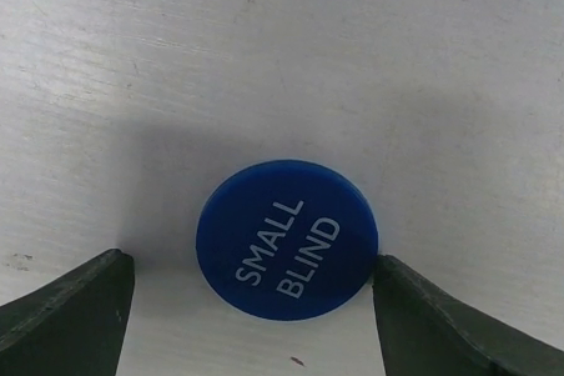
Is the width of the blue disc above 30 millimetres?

yes

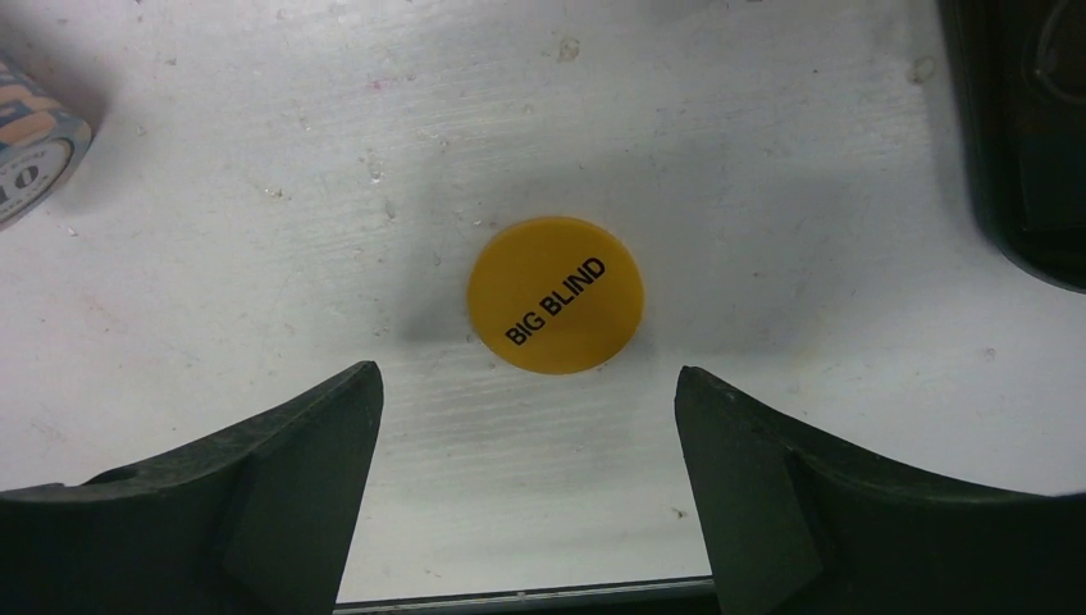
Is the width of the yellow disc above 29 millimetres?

yes

